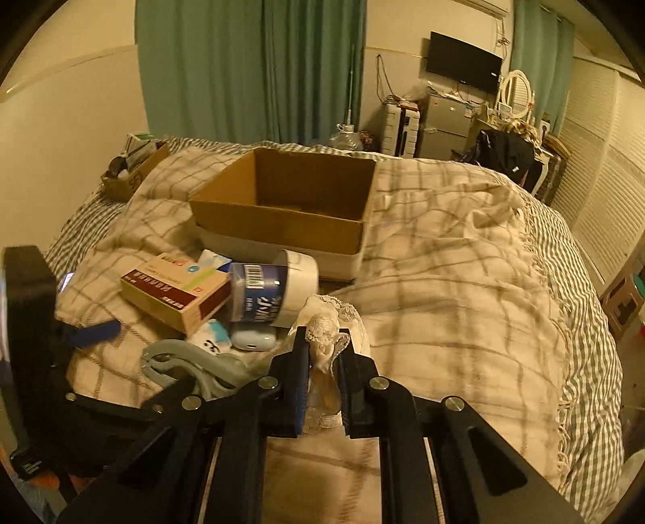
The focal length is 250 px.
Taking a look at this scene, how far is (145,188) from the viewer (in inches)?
15.78

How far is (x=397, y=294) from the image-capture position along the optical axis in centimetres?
21.9

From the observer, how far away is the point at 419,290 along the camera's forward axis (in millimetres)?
213

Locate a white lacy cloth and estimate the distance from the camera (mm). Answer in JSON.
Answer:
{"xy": [323, 323], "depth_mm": 109}

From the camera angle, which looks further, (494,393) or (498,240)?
(498,240)

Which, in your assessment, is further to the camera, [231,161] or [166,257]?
[231,161]

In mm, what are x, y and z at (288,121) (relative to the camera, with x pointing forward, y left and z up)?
(2126, 339, 1476)

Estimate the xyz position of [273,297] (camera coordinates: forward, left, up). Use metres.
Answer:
(0.226, 0.045, -0.025)

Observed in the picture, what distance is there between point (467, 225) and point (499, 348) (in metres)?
0.216

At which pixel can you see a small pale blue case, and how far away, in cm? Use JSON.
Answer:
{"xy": [254, 337], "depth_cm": 24.3}

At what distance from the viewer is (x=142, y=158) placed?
0.519 metres

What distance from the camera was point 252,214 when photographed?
0.258 meters

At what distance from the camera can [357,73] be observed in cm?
170.0

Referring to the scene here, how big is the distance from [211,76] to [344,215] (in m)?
1.481

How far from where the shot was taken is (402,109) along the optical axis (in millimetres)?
1544

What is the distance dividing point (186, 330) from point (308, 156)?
1.053 feet

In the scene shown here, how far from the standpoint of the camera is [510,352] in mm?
141

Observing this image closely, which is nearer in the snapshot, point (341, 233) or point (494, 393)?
point (494, 393)

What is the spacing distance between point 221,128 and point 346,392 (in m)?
1.809
